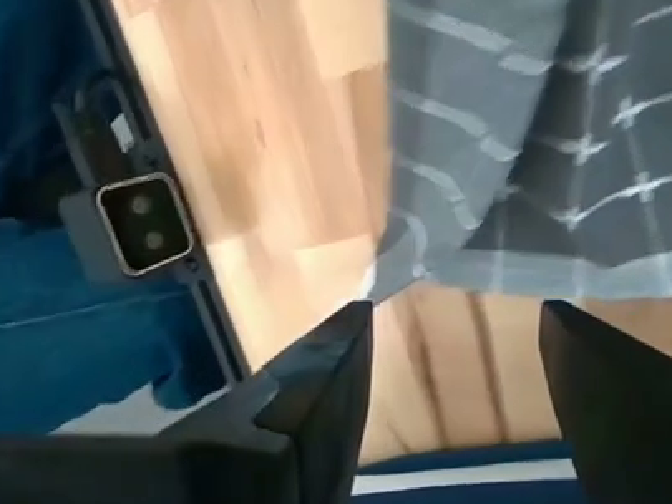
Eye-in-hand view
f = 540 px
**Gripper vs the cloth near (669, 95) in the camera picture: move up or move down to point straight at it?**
Up.

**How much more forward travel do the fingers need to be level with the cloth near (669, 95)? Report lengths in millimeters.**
Approx. 102 millimeters.

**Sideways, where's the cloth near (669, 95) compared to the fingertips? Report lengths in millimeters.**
81 millimeters right.

